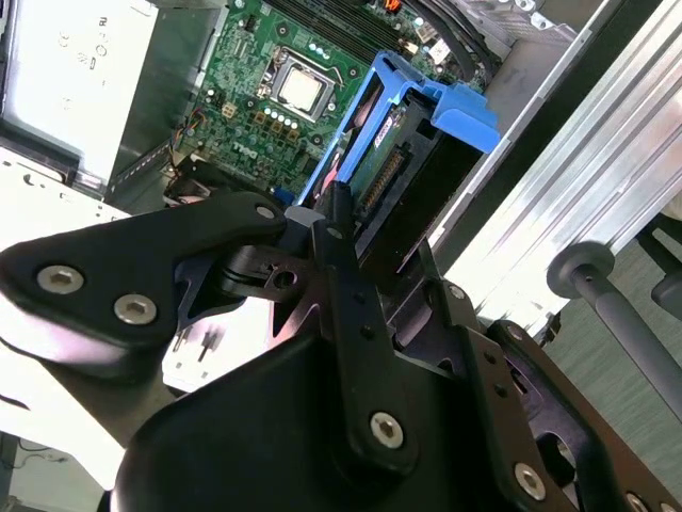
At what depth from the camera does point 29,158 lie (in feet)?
0.953

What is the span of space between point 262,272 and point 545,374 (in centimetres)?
7.7

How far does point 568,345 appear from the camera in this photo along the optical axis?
1719mm

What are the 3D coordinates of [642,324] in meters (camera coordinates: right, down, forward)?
(0.327, 0.077, 0.452)

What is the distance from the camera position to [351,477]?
0.063 m

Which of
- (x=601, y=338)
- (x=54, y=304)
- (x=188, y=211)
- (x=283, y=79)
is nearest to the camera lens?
(x=54, y=304)

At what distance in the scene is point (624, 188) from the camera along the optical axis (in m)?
0.477

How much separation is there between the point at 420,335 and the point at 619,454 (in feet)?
0.175

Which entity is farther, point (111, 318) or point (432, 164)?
point (432, 164)

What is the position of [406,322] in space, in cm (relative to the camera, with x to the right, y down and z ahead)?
(2.0, 2.1, 13.0)

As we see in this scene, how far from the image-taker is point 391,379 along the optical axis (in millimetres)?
77

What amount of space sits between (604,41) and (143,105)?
1.011ft

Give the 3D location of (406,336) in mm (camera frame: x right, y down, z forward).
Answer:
(20, 25, 128)

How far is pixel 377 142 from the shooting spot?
14.7 cm

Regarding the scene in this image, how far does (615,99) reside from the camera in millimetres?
429

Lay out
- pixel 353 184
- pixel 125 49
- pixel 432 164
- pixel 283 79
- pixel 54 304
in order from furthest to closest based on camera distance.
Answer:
pixel 283 79
pixel 125 49
pixel 353 184
pixel 432 164
pixel 54 304

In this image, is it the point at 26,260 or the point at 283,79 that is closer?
the point at 26,260

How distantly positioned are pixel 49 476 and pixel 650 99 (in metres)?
2.477

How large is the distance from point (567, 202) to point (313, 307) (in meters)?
0.480

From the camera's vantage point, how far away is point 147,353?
6.5 cm

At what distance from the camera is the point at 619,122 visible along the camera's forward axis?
441 millimetres

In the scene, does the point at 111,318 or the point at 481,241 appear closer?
the point at 111,318

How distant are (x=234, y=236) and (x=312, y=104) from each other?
346mm
